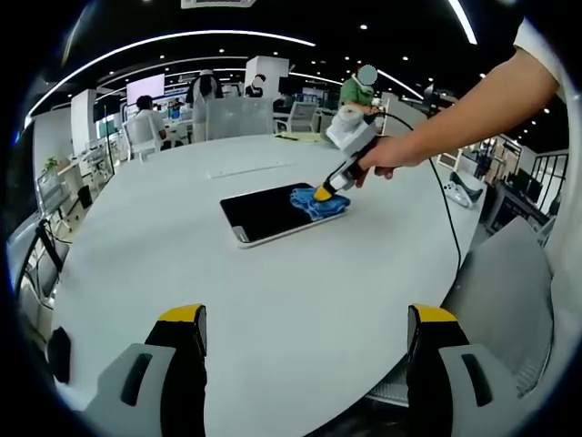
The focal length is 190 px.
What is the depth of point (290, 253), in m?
0.306
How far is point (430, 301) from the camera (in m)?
0.232
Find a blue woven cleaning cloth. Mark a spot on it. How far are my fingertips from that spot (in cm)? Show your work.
Where the fingertips would meet: at (298, 297), depth ≈ 12.4 cm
Blue woven cleaning cloth: at (302, 196), depth ≈ 42.4 cm
Ahead = object depth - fingertip depth = 42.4 - 12.4 = 30.0 cm
Right of the fingertips ≈ 0.4 cm
Down from the fingertips ≈ -10.9 cm
Distance = sqrt(ahead^2 + right^2 + down^2) = sqrt(30.0^2 + 0.4^2 + (-10.9)^2) = 31.9 cm
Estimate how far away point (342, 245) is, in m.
0.332
